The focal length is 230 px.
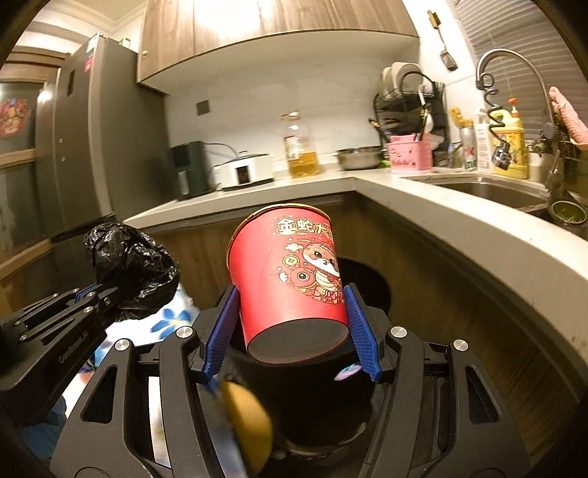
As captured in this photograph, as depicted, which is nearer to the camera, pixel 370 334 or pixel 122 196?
pixel 370 334

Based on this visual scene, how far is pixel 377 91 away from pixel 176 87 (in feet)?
4.165

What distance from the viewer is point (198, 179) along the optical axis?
1080 mm

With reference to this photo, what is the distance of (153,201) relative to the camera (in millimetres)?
1055

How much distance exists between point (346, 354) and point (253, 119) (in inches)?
51.74

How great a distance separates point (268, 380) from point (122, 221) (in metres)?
0.980

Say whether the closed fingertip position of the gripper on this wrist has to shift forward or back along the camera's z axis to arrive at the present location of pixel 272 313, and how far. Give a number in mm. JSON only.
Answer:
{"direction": "back", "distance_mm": 38}

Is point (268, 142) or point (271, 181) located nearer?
point (271, 181)

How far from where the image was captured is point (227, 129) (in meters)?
1.204

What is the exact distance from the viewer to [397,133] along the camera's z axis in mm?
1054

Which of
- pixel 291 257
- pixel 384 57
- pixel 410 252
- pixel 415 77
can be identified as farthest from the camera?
pixel 384 57

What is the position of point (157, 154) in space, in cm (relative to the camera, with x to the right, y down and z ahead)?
(-79.0, -46.5, 108.9)

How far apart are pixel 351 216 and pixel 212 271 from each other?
58.7 cm

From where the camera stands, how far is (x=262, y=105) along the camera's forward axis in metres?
1.165

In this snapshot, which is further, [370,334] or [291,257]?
[291,257]

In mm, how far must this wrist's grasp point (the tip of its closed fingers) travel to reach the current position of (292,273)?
31

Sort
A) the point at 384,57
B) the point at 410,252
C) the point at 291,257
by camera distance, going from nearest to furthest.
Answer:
1. the point at 291,257
2. the point at 410,252
3. the point at 384,57

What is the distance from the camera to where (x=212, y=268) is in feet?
2.831

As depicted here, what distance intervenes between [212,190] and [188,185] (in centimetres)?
18.3

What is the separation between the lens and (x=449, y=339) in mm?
262

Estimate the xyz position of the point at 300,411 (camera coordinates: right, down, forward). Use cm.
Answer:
(1.1, 21.1, 20.3)

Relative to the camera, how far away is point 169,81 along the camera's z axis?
3.056 feet

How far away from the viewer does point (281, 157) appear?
1.247 meters

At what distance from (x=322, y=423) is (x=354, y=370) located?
13.0cm

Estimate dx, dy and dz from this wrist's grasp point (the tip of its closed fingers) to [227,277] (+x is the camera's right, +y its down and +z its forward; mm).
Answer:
(-258, 138, 741)

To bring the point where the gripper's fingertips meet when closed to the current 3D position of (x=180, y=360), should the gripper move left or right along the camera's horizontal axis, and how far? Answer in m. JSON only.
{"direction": "left", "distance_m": 0.037}

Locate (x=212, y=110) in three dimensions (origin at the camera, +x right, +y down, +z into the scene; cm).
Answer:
(-48.2, -75.8, 117.1)
